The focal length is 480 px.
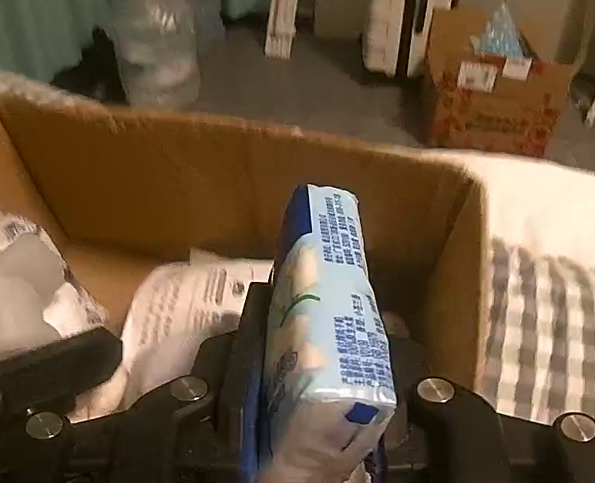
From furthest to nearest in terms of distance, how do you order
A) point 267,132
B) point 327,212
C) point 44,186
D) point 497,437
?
point 44,186, point 267,132, point 327,212, point 497,437

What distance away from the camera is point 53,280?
150mm

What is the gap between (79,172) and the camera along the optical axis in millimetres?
207

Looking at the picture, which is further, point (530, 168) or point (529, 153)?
point (529, 153)

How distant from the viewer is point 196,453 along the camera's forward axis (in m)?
0.075

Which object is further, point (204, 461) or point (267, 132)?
point (267, 132)

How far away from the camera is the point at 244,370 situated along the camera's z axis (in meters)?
0.091

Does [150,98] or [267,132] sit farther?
[150,98]

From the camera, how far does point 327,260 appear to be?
10.0 cm

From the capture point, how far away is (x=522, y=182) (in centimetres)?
38.4

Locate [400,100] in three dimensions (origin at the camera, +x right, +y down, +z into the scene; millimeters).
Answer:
(360, -488, 1581)

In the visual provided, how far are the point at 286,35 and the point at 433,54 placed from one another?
0.637 meters

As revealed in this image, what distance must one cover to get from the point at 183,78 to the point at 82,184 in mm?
1389

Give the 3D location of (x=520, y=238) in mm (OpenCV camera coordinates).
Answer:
(166, 2, 329)

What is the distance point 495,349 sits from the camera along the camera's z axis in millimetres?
223

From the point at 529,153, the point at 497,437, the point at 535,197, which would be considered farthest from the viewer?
the point at 529,153

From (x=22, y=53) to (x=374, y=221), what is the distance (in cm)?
164.5

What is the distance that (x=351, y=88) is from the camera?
1622 mm

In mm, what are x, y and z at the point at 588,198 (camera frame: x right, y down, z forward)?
(266, -32, 376)

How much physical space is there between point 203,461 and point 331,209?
2.66 inches

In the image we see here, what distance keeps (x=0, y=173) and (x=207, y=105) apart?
1433 mm

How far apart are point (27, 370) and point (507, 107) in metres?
1.373

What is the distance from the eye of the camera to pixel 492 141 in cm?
132.7
